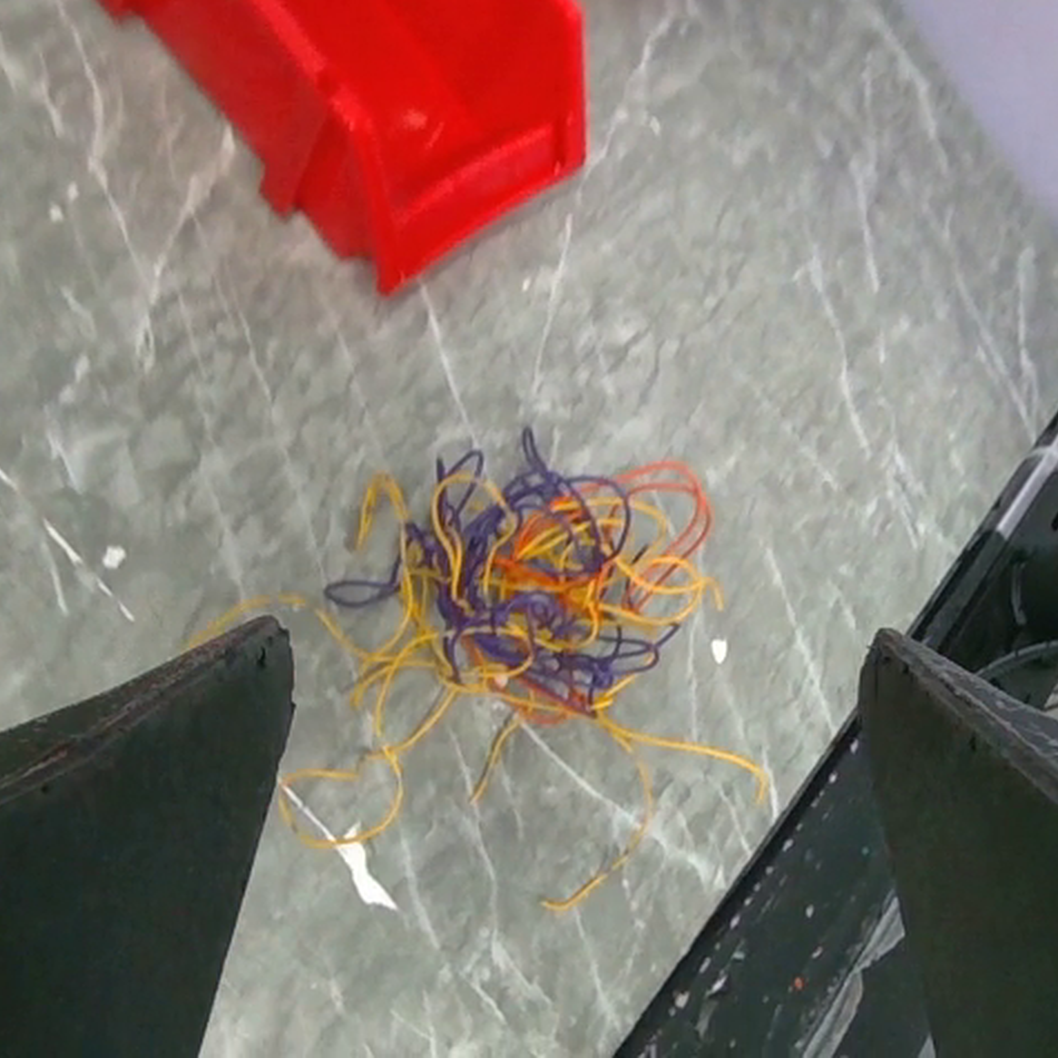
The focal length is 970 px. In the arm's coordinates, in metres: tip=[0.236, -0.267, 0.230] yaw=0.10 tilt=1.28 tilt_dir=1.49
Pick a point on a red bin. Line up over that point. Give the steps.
Red bin: at (397, 94)
Going straight down, the gripper lands at: (273, 763)
Gap right in the picture ≈ 0.012 m
Gap up in the picture ≈ 0.277 m
Picture right, in the arm's axes = (cos(yaw), sin(yaw)) = (cos(0.10), sin(0.10)) = (0.995, 0.100)
Picture up, in the arm's axes = (-sin(yaw), cos(yaw)) = (-0.100, 0.995)
Move = gap right × picture right + gap up × picture up = 0.012 × (0.995, 0.100) + 0.277 × (-0.100, 0.995) = (-0.016, 0.277) m
Goal = tip + move = (0.236, -0.267) + (-0.016, 0.277) = (0.220, 0.010) m
Distance to move = √((-0.016)² + 0.277²) = 0.277 m
Lined up to begin with (within 0.02 m)? 0.277 ≥ 0.02, so no
